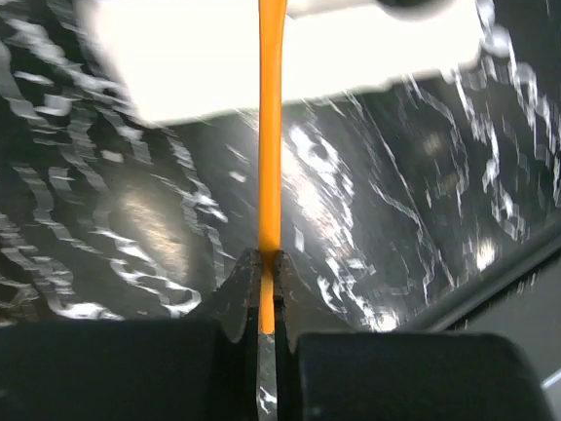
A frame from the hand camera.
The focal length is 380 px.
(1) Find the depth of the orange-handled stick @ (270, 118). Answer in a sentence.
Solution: It's roughly 125 mm from the lens.
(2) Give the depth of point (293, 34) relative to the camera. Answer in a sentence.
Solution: The camera is 249 mm from point (293, 34).
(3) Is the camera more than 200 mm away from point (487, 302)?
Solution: Yes
